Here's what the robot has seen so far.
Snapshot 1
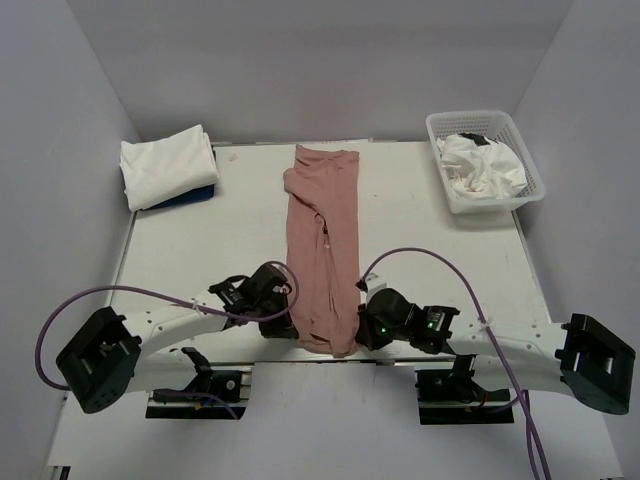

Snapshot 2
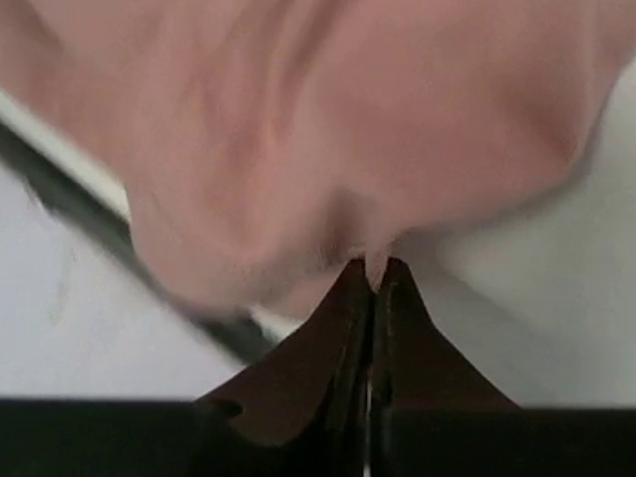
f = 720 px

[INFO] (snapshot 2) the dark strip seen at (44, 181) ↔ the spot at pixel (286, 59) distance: 90 mm
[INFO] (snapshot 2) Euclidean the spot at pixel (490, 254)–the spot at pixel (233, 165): 59 mm
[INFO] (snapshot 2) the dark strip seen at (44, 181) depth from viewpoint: 205 mm
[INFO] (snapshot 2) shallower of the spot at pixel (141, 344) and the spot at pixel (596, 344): The spot at pixel (596, 344)
